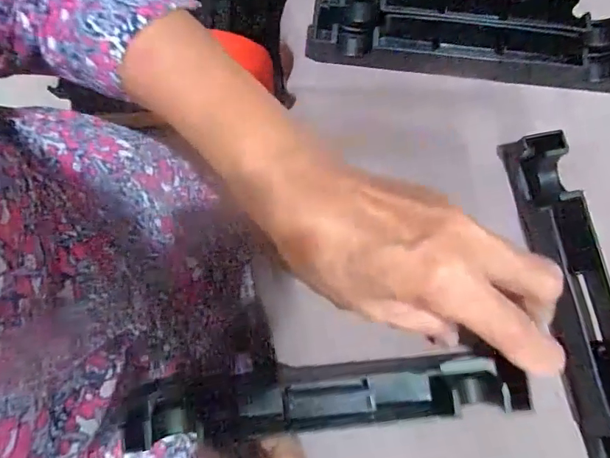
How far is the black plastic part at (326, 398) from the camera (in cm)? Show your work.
Endpoints: (123, 418), (525, 375)
Physical span ≈ 21.3 cm
Span in the image = √((525 - 123)² + (418 - 375)²) = 404 px
Focal length ≈ 470 px
Distance from the camera = focal length · physical span / span in the image = 470 · 21.3 / 404 = 24.8 cm
